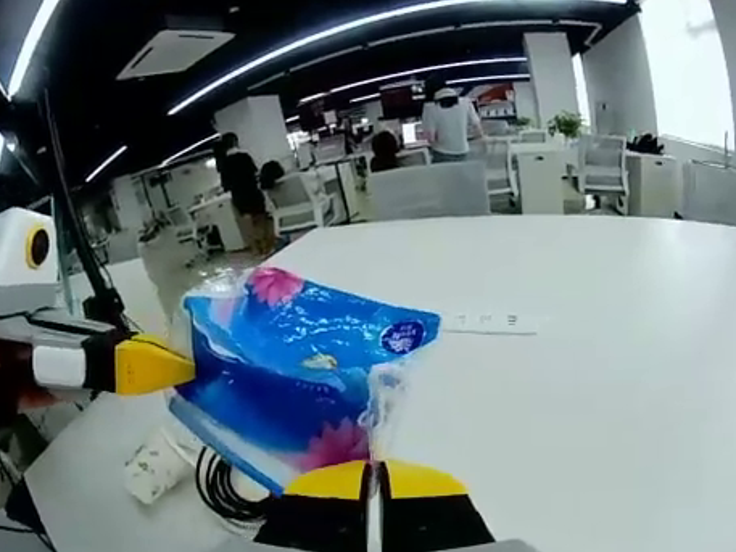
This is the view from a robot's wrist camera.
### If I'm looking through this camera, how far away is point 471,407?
About 34 centimeters.

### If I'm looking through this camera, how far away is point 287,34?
About 349 centimeters.

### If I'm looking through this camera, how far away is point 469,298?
About 56 centimeters.

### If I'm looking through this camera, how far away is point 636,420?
About 25 centimeters.

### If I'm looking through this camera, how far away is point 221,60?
About 368 centimeters.

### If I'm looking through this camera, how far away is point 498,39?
About 457 centimeters.

